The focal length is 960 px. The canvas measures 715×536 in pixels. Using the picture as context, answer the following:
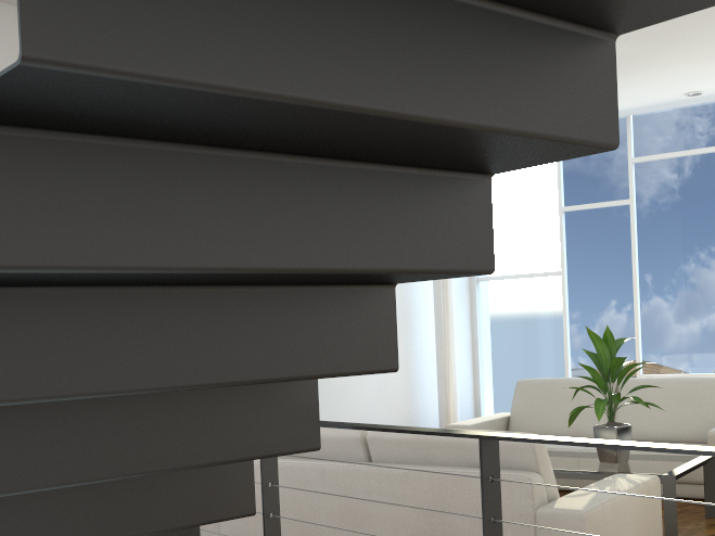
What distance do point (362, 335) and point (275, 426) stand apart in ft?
0.99

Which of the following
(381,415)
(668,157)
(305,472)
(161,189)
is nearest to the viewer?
(161,189)

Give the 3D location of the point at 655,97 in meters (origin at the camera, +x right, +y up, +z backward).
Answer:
(2.03, 1.15, -6.79)

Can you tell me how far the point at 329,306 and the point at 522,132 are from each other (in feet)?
1.75

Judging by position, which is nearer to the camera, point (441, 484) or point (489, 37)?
point (489, 37)

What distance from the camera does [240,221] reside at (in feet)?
4.27

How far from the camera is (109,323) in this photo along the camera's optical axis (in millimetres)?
1424

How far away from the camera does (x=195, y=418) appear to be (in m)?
1.79

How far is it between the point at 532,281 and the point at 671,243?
1091 millimetres

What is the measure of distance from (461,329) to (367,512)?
4.63 metres

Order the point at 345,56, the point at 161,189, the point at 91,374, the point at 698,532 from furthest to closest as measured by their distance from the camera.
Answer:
the point at 698,532 > the point at 91,374 > the point at 161,189 > the point at 345,56

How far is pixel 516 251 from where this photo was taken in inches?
307

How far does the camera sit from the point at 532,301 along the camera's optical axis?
304 inches

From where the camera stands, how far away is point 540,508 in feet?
9.53

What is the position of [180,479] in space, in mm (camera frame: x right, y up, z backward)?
(-382, -455, -2034)

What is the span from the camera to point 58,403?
1610mm

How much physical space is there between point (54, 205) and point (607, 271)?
6.67 metres

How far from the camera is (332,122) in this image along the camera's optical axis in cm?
117

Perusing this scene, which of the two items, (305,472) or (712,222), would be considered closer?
(305,472)

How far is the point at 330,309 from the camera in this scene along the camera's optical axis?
1.71 metres

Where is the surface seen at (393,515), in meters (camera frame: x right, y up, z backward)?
(0.12, -0.83, -3.16)

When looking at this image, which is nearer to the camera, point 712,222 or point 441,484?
point 441,484

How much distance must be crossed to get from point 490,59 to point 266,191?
344 millimetres
